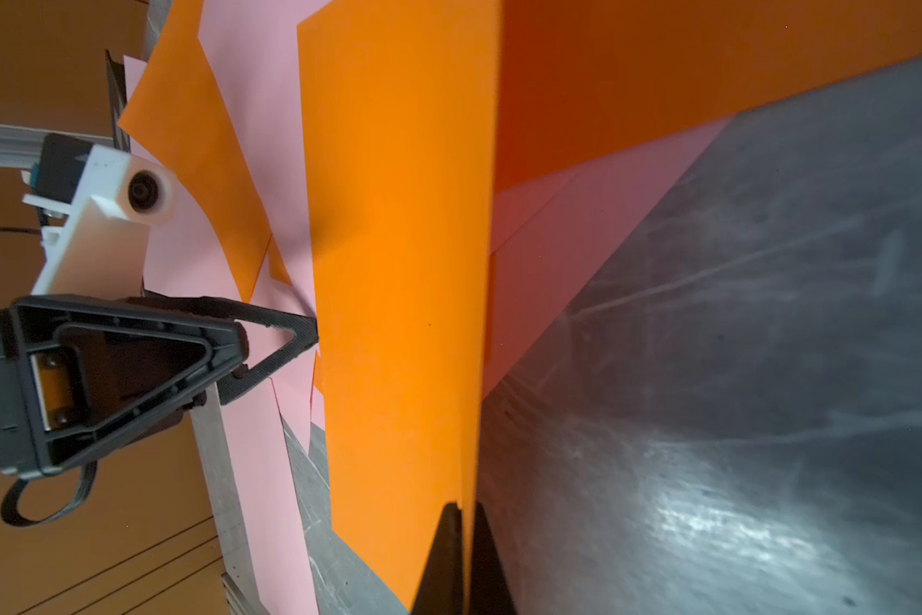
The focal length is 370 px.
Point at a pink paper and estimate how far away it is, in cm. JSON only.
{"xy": [548, 260], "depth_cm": 11.8}
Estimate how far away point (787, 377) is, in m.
0.082
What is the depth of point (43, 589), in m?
0.529
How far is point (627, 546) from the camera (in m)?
0.115
